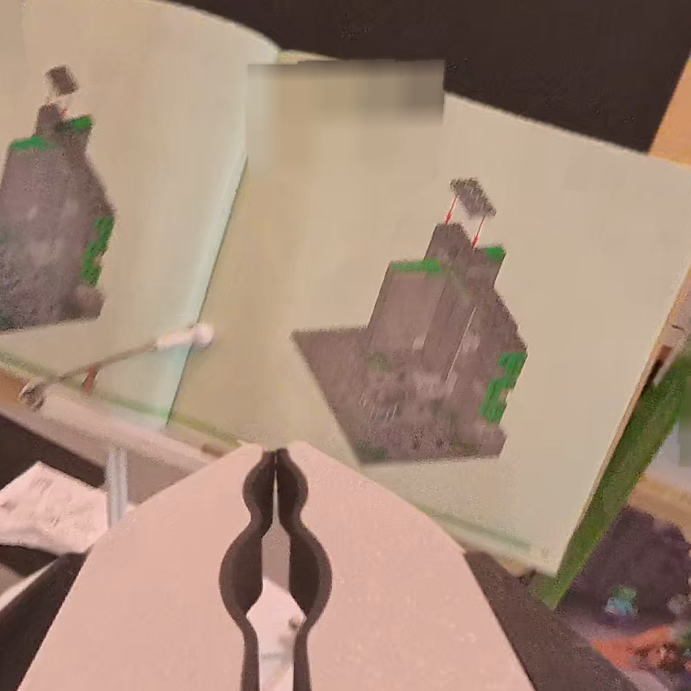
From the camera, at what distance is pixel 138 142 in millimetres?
310

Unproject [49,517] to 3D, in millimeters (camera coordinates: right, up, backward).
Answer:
(-226, -130, -450)

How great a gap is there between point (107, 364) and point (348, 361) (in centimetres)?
11.4

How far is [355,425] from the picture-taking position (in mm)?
297

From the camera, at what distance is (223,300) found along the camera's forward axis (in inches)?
12.24

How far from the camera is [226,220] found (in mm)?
315

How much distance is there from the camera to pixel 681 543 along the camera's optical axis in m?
0.357

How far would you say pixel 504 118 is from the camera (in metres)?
0.308

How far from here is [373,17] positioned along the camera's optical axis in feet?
1.034

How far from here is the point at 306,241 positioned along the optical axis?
0.308 meters

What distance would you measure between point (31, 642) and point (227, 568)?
2.8cm

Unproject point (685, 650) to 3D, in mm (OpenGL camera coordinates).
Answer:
(197, -179, -367)

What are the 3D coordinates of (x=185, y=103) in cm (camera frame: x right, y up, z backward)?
(-7.4, 10.3, -30.9)

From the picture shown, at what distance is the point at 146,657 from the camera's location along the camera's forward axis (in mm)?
70
